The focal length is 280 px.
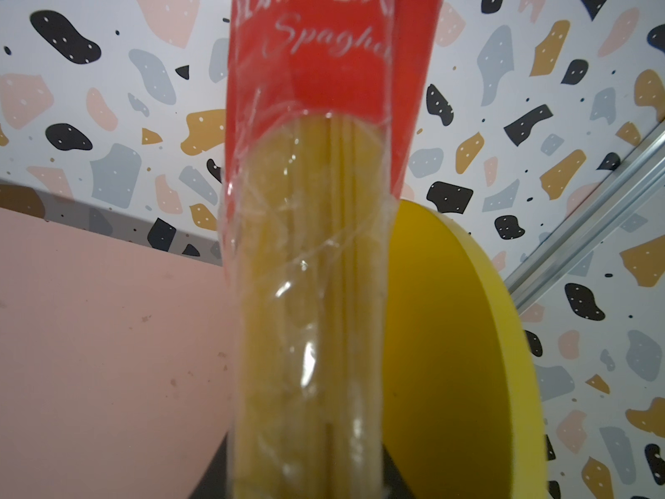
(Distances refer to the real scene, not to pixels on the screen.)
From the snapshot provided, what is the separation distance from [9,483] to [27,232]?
14.7 centimetres

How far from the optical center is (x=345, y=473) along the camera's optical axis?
0.057 meters

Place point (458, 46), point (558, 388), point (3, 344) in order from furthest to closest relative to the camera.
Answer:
point (558, 388), point (458, 46), point (3, 344)

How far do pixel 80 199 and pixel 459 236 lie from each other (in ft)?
1.195

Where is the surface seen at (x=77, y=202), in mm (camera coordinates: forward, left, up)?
(276, 280, 48)

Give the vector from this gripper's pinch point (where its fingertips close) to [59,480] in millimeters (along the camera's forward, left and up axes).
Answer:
(5, 96, -36)

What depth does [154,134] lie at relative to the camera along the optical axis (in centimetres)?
25.7

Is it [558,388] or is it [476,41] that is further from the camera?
[558,388]

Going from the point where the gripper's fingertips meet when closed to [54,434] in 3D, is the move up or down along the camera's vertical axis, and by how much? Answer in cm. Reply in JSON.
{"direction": "down", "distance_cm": 2.5}

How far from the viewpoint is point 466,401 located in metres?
0.090

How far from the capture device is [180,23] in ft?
0.715

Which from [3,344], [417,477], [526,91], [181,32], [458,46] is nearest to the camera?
[417,477]

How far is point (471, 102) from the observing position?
294 mm

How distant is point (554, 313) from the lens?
16.05 inches

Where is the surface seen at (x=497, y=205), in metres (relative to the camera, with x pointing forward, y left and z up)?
(0.366, -0.198, 0.050)

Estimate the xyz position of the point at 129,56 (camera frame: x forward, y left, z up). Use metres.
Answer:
(0.221, 0.176, 0.156)

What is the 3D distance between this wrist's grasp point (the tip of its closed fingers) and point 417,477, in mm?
46

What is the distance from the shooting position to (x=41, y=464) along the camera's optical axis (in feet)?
0.325

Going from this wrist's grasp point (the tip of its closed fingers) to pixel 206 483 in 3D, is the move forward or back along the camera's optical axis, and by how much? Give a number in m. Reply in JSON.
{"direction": "back", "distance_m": 0.037}

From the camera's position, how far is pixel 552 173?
0.352m

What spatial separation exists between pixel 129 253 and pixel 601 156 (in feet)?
1.592

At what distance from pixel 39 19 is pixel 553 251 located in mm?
587

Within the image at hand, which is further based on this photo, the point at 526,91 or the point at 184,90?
the point at 526,91

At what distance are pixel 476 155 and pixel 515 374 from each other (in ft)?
0.961

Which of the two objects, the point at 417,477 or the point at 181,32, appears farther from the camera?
the point at 181,32

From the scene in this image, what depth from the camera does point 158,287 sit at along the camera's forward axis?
183 millimetres

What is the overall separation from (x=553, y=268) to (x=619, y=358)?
108 millimetres
